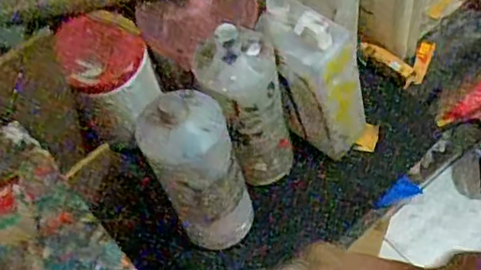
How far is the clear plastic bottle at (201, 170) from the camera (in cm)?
65.5
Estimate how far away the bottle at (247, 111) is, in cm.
68.2
